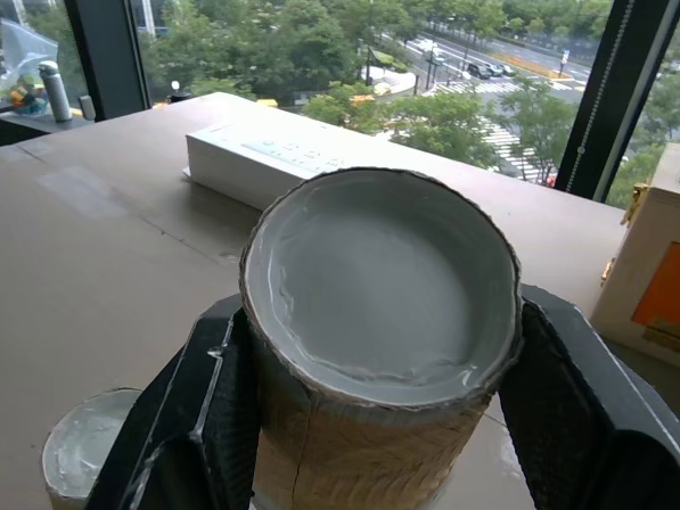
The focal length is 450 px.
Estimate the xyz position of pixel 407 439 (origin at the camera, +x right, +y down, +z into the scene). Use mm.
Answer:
(11, 30, 73)

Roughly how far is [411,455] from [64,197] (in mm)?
571

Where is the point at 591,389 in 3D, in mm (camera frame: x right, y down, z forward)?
(35, 19, 62)

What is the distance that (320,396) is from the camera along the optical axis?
6.9 cm

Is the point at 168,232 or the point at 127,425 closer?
the point at 127,425

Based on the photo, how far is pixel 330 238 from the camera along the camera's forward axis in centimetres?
8.6

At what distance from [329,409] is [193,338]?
25 mm

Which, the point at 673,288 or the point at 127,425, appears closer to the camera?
the point at 127,425

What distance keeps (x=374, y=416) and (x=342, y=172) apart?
0.153 ft

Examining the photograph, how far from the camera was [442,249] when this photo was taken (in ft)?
0.285

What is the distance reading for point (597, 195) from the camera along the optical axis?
0.723m

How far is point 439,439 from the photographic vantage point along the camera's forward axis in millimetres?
76

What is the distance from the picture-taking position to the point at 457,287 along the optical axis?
0.084 meters

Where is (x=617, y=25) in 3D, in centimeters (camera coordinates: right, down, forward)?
(38.5, -31.8, 61.8)

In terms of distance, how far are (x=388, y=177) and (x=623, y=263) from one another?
307 mm

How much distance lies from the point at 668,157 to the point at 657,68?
1.218 ft

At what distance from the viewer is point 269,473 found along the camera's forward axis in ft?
0.297

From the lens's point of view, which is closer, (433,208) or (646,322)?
(433,208)

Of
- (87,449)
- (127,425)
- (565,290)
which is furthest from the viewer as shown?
(565,290)

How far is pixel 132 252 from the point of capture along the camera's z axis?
43.7 centimetres

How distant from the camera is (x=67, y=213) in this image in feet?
1.622

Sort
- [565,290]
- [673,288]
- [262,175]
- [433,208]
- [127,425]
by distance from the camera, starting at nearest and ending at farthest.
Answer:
1. [127,425]
2. [433,208]
3. [673,288]
4. [565,290]
5. [262,175]
